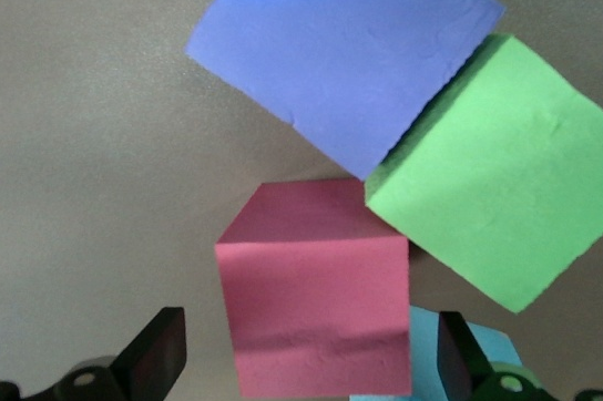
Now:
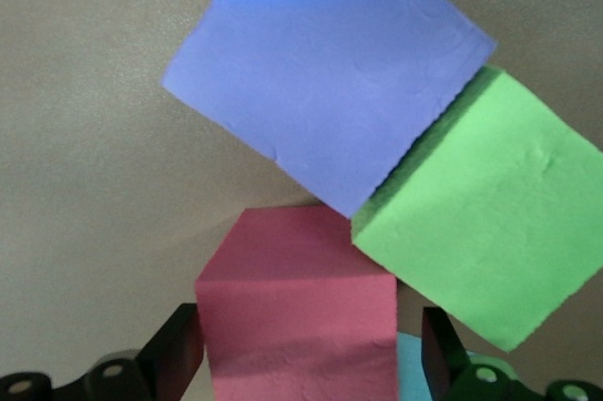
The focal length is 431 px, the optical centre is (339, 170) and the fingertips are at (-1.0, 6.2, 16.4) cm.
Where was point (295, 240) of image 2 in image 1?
[310, 209]
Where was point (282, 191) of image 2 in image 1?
[297, 166]
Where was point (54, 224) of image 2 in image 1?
[80, 199]
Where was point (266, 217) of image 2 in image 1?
[282, 190]
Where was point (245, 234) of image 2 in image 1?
[262, 204]
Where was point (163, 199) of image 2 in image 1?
[183, 174]
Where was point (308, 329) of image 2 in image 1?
[323, 290]
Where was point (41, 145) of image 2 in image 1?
[67, 122]
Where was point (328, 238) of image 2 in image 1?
[342, 206]
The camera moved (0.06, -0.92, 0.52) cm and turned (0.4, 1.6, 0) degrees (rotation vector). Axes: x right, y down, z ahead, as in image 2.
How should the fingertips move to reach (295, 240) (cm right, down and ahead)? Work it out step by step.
In image 1: (310, 209)
Lens distortion: small
Corrected for the turn = (310, 209) rotated by (-0.4, -1.6, 0) degrees = (298, 212)
Parallax in y = 212 - 240 = -28 px
Pixels from centre = 212 - 170 = 42 px
Depth = (focal length * move down - pixels from centre * move ahead) / parallax = (431 * (-0.92) - 42 * 0.52) / (-28) = (-396.52 - 21.84) / (-28) = -418.36 / (-28) = 14.9 cm
Right of the camera = (x - centre x) * depth / focal length = (295 - 339) * 14.9 / 431 = -1.5 cm
Down from the camera = (y - centre y) * depth / focal length = (240 - 170) * 14.9 / 431 = 2.4 cm
From the fingertips = (right, down, depth) - fingertips = (-1.5, 2.4, 14.9) - (-1.0, 6.2, 16.4) = (-0.5, -3.8, -1.5) cm
Between the fingers? no
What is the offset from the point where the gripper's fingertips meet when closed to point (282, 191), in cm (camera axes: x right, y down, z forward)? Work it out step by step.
In image 1: (297, 166)
Lens distortion: small
Corrected for the turn = (297, 166) rotated by (-0.4, -1.6, 0) degrees = (285, 169)
Parallax in y = 169 - 191 = -22 px
Pixels from centre = 169 - 170 = -1 px
Depth = (focal length * move down - pixels from centre * move ahead) / parallax = (431 * (-0.92) - (-1) * 0.52) / (-22) = (-396.52 - (-0.52)) / (-22) = -396 / (-22) = 18.0 cm
Right of the camera = (x - centre x) * depth / focal length = (282 - 339) * 18.0 / 431 = -2.4 cm
Down from the camera = (y - centre y) * depth / focal length = (191 - 170) * 18.0 / 431 = 0.9 cm
From the fingertips = (right, down, depth) - fingertips = (-2.4, 0.9, 18.0) - (-1.0, 6.2, 16.4) = (-1.4, -5.3, 1.6) cm
Between the fingers? no
